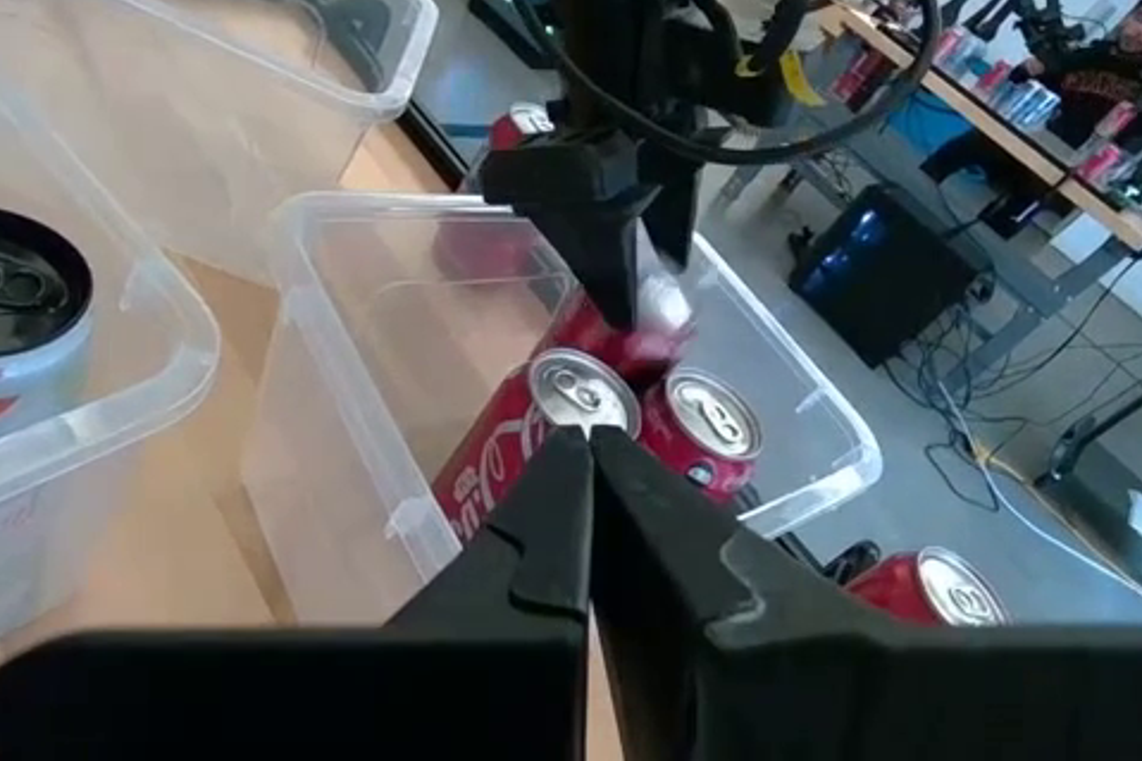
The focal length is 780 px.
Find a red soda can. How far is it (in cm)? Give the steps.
Pixel: (699, 416)
Edges: (651, 390), (752, 467)
Size in pixels = √((752 - 651)² + (467 - 390)²) = 127 px
Actual size ≈ 5.8 cm
Depth = focal length · actual size / size in pixels = 780 · 5.8 / 127 = 35.6 cm
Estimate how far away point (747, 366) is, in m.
0.419
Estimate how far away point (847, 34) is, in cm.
295.8
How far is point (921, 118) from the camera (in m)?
2.900
